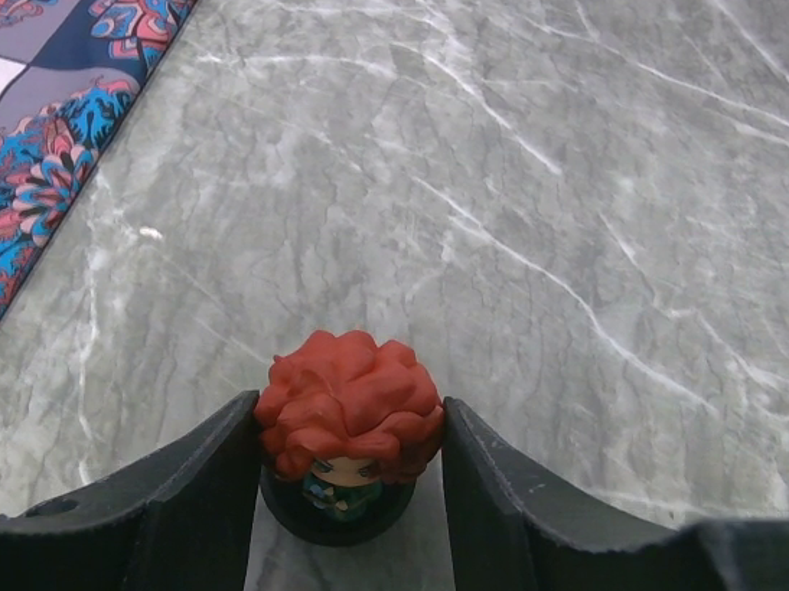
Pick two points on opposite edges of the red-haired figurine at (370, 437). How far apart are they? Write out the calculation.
Real size ≈ 3.5 cm
Edge pixels: (261, 437), (442, 437)
Size in the image = 442 - 261 = 181 px
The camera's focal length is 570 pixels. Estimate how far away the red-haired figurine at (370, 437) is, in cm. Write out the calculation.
Distance = focal length * real size / size in the image = 570 * 3.5 / 181 = 11.0 cm
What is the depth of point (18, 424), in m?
0.171
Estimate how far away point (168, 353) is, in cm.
18.3
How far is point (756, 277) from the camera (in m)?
0.204
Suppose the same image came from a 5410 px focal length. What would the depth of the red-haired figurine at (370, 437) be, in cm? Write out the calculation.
Distance = focal length * real size / size in the image = 5410 * 3.5 / 181 = 104.6 cm
